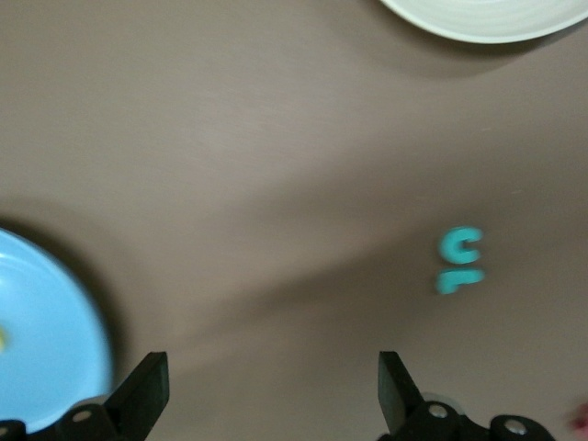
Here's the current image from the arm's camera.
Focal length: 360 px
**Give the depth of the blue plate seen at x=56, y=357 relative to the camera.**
About 270 mm

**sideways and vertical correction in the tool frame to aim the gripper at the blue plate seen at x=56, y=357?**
Left 174 mm, down 49 mm

